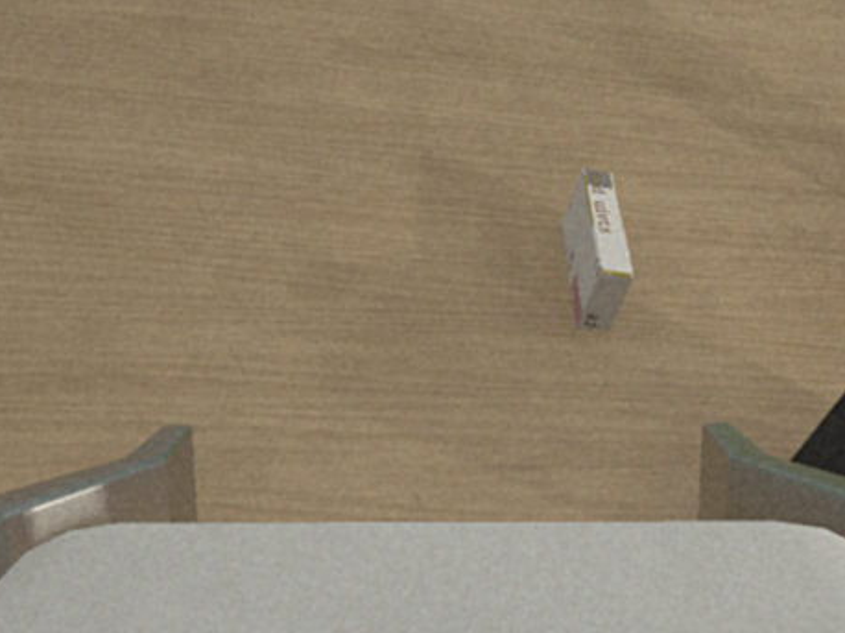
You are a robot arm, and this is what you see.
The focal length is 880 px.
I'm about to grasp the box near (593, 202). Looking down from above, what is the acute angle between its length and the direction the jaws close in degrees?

89 deg

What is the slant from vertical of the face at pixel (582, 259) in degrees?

0 deg

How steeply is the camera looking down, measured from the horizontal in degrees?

45 deg

